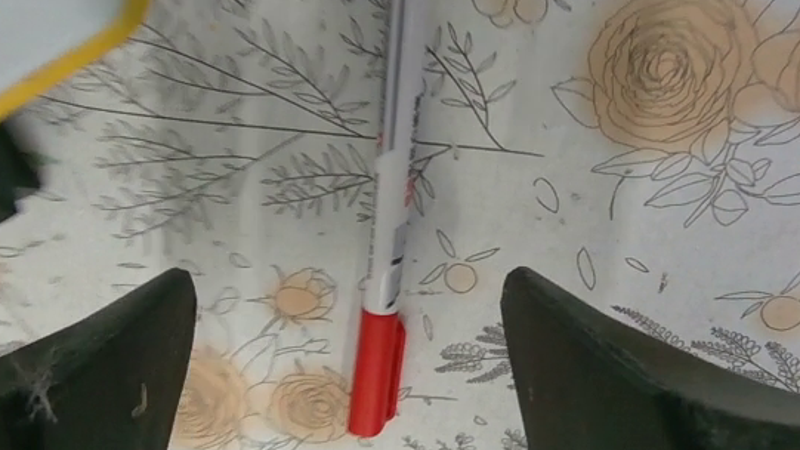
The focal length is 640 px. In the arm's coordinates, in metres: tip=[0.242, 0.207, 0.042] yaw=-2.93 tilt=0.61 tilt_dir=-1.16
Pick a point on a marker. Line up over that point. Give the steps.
Marker: pixel (382, 338)
Going straight down, the gripper lands at: (365, 233)
Offset right in the picture ≈ 0.006 m
Offset up in the picture ≈ -0.030 m
Picture right, in the arm's axes = (cos(yaw), sin(yaw)) = (cos(-2.93), sin(-2.93)) = (-0.978, -0.210)
Picture up, in the arm's axes = (-sin(yaw), cos(yaw)) = (0.210, -0.978)
Move = offset right * picture right + offset up * picture up = 0.006 * (-0.978, -0.210) + (-0.030) * (0.210, -0.978) = (-0.012, 0.028) m
Goal = tip + move = (0.242, 0.207) + (-0.012, 0.028) = (0.230, 0.235) m
Length of the move = sqrt((-0.012)^2 + 0.028^2) = 0.030 m
Lined up to begin with (within 0.02 m)? 0.030 >= 0.02, so no
